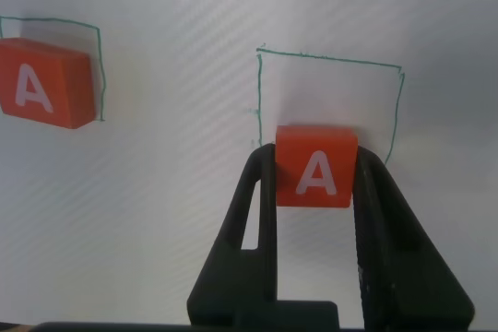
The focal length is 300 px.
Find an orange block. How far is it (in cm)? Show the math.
Location: (44, 78)
Edge pixels: (36, 120), (53, 46)
Span in pixels = sqrt((53 - 36)**2 + (120 - 46)**2) = 76 px
Actual span ~ 3.1 cm
Distance = focal length * actual span / span in pixels = 300 * 3.1 / 76 = 12.2 cm
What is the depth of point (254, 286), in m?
0.071
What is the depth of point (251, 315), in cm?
6.3
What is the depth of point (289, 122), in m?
0.128
